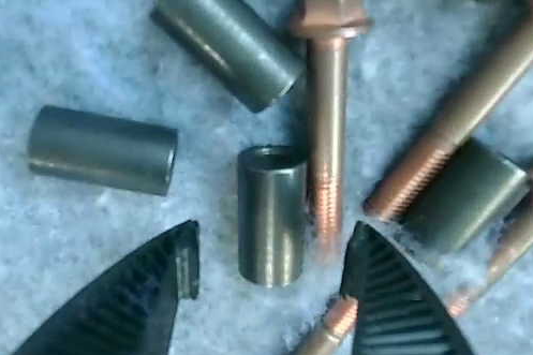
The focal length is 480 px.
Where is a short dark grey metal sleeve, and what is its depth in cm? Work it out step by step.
Location: (271, 213)
Endpoints: (271, 145), (271, 286)
Size in the image = 286 - 145 = 141 px
True size ≈ 3.8 cm
Depth = focal length · true size / size in the image = 480 · 3.8 / 141 = 12.9 cm
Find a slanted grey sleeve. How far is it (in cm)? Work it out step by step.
Location: (227, 32)
Endpoints: (202, 63), (254, 12)
Size in the image = √((254 - 202)² + (63 - 12)²) = 73 px
True size ≈ 1.6 cm
Depth = focal length · true size / size in the image = 480 · 1.6 / 73 = 10.5 cm
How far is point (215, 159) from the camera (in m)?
0.131
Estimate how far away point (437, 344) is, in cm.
8.3
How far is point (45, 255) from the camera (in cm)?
14.1
